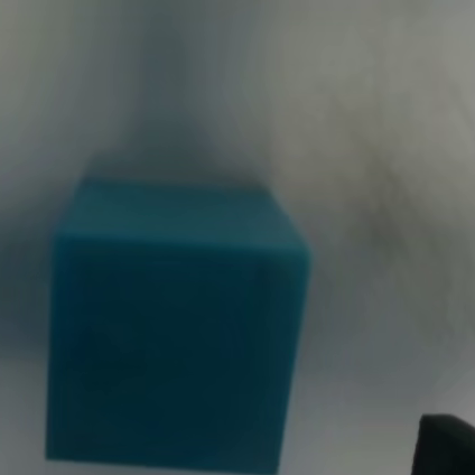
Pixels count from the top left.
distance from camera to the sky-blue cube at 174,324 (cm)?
Approximately 11.0 cm.
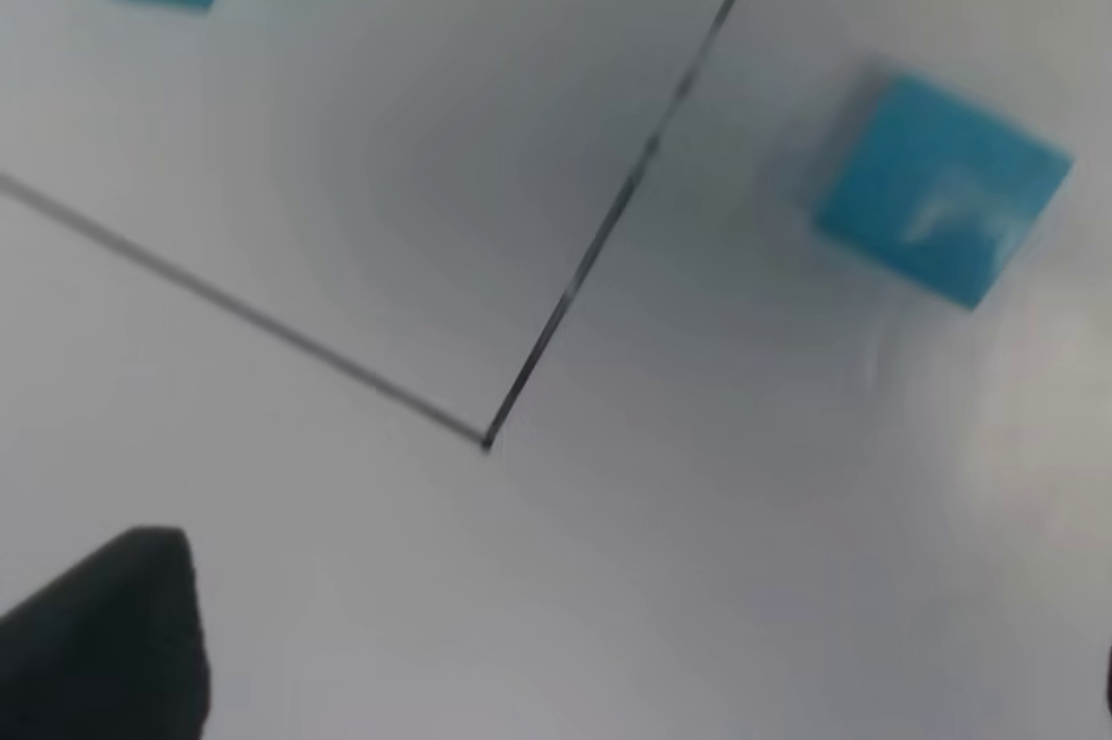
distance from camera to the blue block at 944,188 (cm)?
Approximately 25.3 cm.
